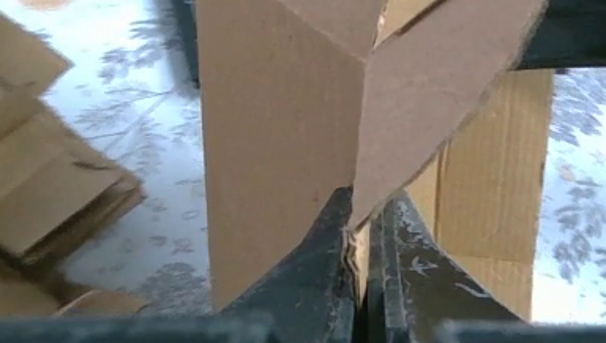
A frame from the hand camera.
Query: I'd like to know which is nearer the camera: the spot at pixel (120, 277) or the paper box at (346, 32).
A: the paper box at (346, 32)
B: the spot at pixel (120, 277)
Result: A: the paper box at (346, 32)
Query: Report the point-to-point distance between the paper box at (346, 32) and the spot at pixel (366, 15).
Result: 0.5 cm
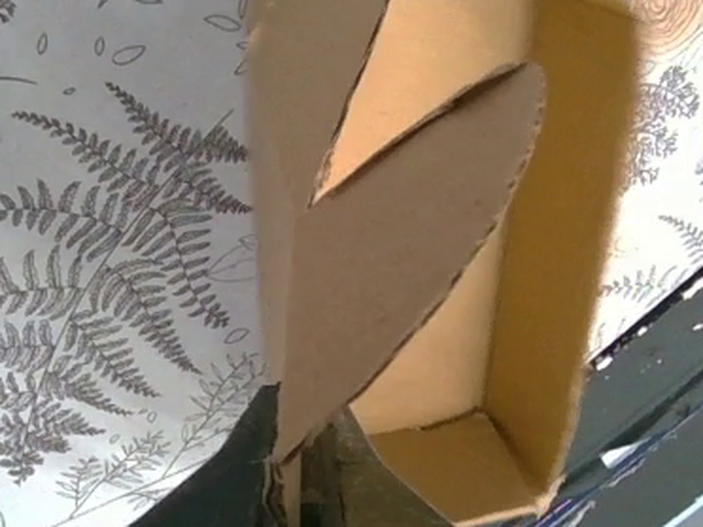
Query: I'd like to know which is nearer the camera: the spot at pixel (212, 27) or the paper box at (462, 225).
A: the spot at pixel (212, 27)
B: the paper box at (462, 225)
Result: B: the paper box at (462, 225)
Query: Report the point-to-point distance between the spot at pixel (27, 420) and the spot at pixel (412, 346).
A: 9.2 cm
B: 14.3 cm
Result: B: 14.3 cm
